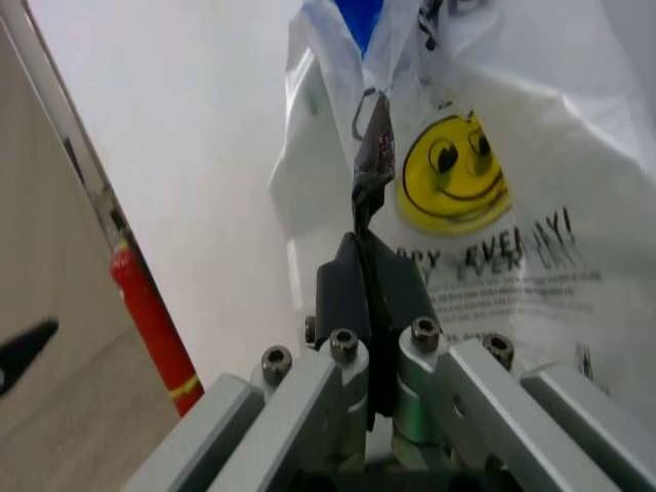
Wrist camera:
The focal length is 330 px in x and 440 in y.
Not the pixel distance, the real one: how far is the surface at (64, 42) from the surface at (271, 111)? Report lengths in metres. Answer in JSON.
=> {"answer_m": 0.549}
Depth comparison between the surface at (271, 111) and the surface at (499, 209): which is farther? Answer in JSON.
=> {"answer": "surface at (271, 111)"}
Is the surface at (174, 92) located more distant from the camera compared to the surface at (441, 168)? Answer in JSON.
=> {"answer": true}
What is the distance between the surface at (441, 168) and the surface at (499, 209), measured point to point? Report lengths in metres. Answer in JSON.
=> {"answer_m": 0.070}
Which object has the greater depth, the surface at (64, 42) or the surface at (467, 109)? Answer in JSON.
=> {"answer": "surface at (64, 42)"}
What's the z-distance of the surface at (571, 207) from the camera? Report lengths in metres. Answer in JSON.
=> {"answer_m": 0.282}
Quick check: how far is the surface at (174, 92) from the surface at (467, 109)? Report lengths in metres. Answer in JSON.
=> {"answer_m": 0.496}
